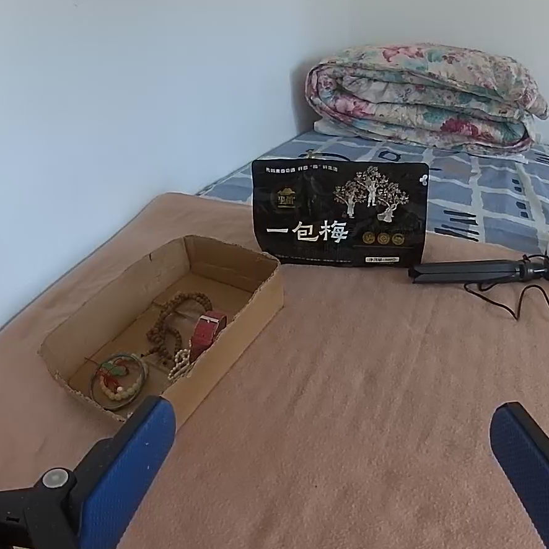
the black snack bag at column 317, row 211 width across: 14.5 cm.
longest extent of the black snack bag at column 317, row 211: 23.3 cm.
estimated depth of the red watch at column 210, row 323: 34.4 cm.
